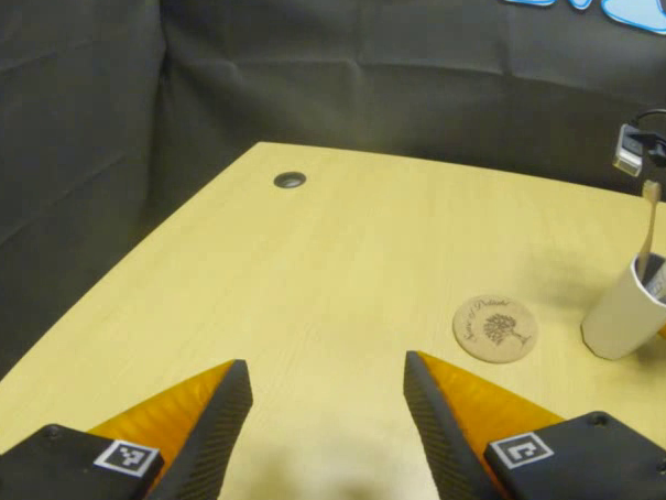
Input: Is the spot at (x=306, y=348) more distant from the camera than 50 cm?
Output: No
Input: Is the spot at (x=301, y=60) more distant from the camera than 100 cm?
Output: No
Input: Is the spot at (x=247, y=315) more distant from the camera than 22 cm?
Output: Yes
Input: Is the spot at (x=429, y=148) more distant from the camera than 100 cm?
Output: No
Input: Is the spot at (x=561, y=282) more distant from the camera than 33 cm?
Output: Yes
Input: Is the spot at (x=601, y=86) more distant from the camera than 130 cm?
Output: No
